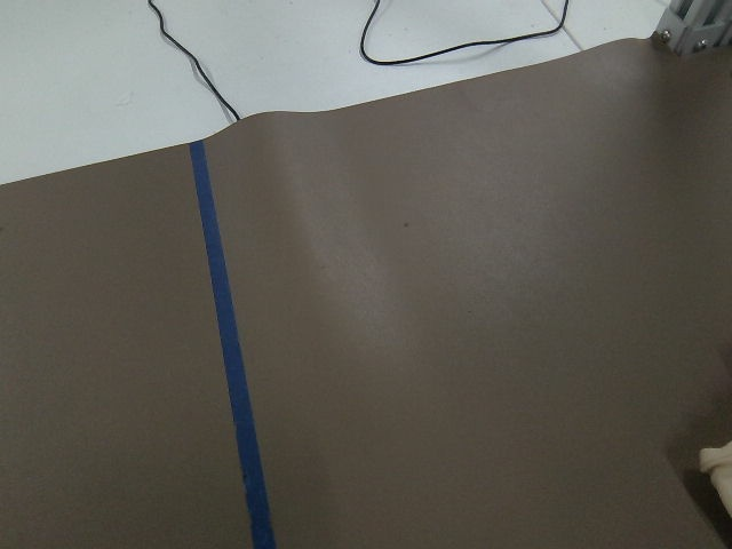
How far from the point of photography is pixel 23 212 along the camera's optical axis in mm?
353

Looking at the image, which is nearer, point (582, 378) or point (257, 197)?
point (582, 378)

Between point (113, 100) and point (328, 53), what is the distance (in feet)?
0.776

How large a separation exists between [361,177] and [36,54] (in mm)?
491

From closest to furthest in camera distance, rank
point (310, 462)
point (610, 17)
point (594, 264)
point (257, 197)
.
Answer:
1. point (310, 462)
2. point (594, 264)
3. point (257, 197)
4. point (610, 17)

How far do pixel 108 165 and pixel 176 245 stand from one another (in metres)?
0.093

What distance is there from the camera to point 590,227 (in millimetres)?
330

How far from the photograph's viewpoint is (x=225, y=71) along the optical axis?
58.4 cm

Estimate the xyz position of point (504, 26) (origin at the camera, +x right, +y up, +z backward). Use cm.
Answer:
(16.0, 28.9, -61.3)

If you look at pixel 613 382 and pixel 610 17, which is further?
pixel 610 17

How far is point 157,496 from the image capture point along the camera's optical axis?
257 millimetres

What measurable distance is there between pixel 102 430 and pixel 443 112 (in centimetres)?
29.9

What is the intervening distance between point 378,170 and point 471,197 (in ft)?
0.215

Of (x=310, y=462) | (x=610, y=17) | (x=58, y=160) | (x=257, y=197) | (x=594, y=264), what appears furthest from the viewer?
(x=610, y=17)

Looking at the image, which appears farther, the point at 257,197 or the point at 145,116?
the point at 145,116

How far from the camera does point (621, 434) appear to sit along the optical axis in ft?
0.868

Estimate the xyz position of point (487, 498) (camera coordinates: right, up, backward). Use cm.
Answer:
(5.7, -10.4, -25.2)

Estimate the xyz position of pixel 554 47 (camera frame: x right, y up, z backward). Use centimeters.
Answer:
(20.9, 25.7, -59.2)

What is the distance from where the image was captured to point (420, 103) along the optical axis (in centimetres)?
39.3

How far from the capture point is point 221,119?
0.545 m

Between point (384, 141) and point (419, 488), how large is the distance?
231mm

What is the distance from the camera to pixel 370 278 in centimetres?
31.7

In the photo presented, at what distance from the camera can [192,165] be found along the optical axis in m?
0.369
